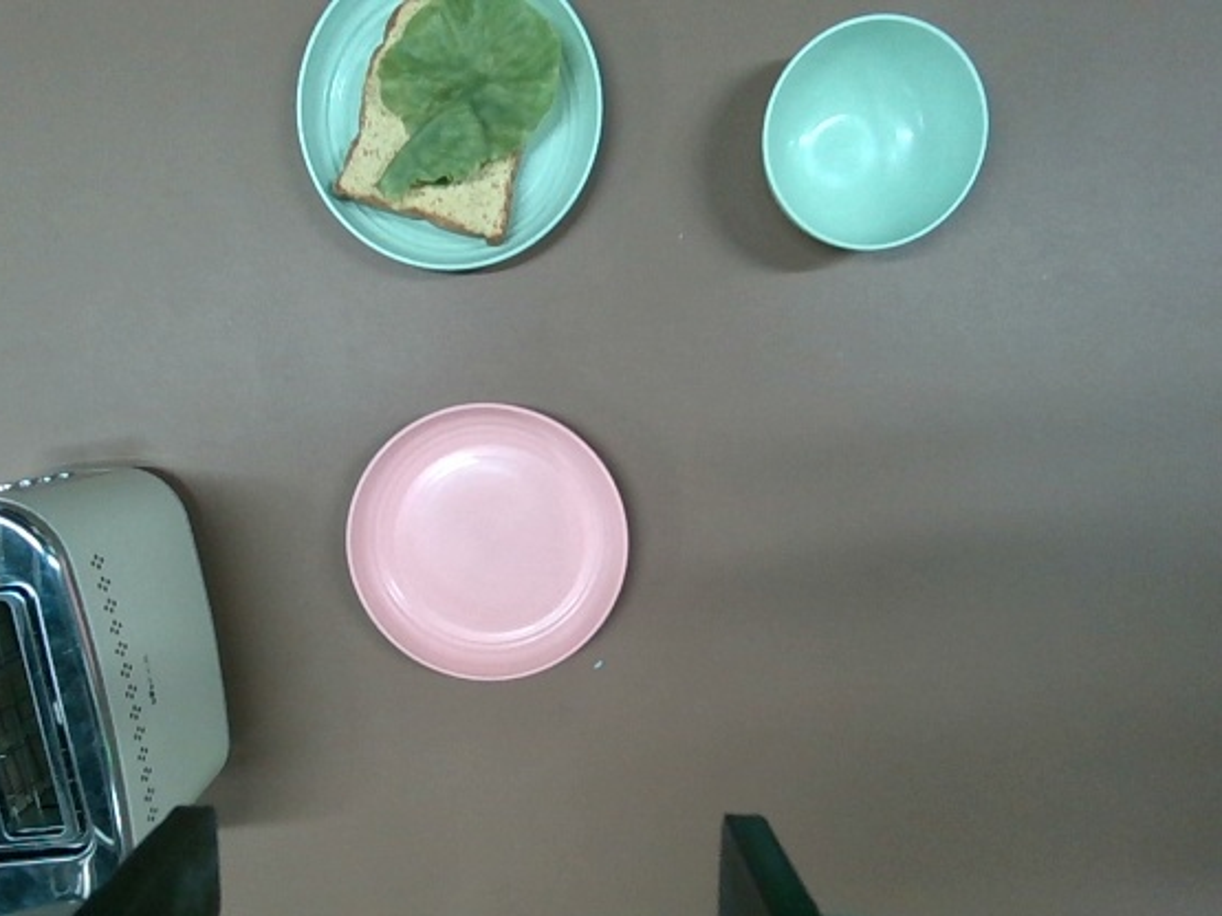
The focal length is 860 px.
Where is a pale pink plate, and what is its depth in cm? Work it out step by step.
Pixel: (485, 527)
Edges: (348, 541), (626, 541)
Size in the image = 626 - 348 = 278 px
Real size ≈ 19.7 cm
Depth = focal length · real size / size in the image = 860 · 19.7 / 278 = 60.9 cm
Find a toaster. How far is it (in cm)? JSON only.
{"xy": [49, 589], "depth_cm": 45.6}
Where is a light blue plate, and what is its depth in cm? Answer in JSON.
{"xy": [558, 155], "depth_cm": 56.1}
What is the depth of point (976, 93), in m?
0.51
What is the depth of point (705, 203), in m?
0.57
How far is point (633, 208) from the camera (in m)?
0.58
